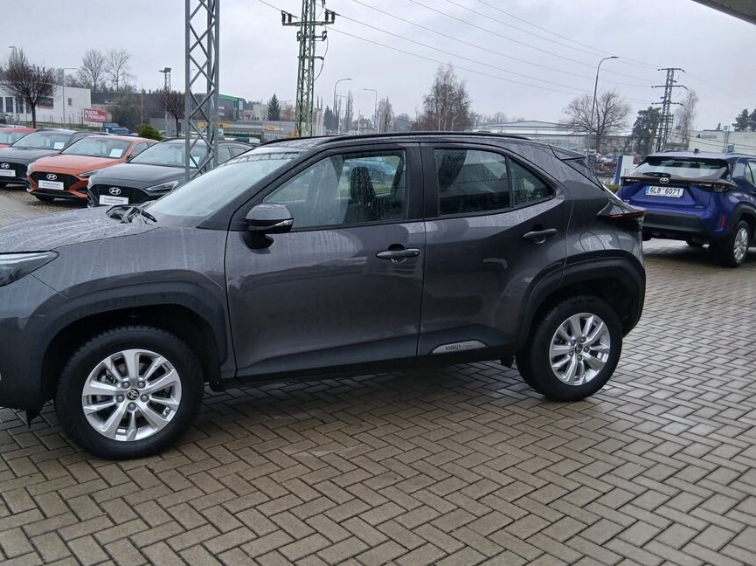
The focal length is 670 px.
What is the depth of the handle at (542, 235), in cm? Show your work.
Edges: (522, 237), (558, 232)
Real span ≈ 20.2 cm
Span in pixels = √((558 − 522)² + (237 − 232)²) = 36 px
Depth = focal length × real span ÷ span in pixels = 670 × 20.2 ÷ 36 = 375.9 cm
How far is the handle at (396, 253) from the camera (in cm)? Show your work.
Edges: (376, 256), (421, 252)
Real span ≈ 22.7 cm
Span in pixels = √((421 − 376)² + (256 − 252)²) = 45 px
Depth = focal length × real span ÷ span in pixels = 670 × 22.7 ÷ 45 = 338.0 cm
